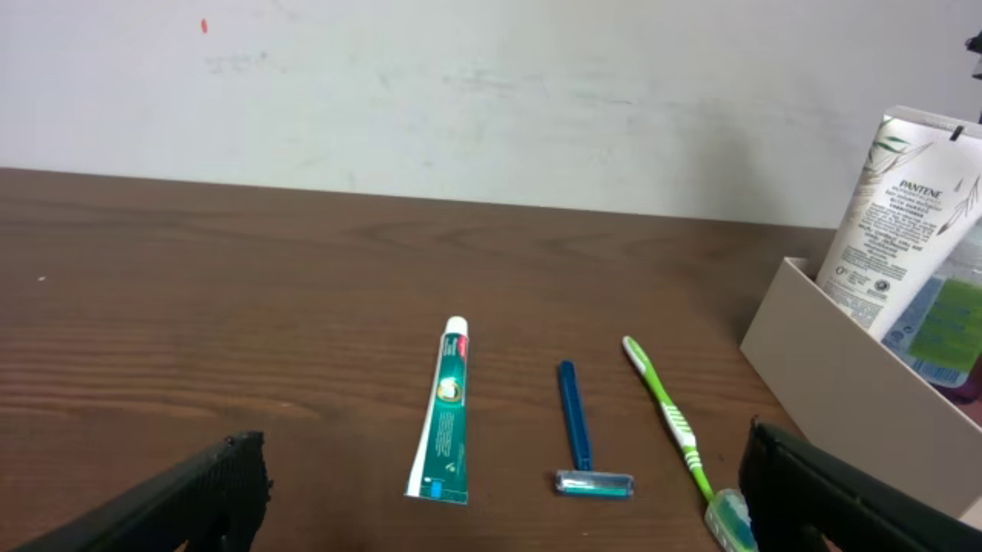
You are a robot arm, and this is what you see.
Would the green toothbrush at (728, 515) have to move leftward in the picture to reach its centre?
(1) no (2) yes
2
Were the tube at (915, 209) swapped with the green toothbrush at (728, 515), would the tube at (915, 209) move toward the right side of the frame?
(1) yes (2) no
2
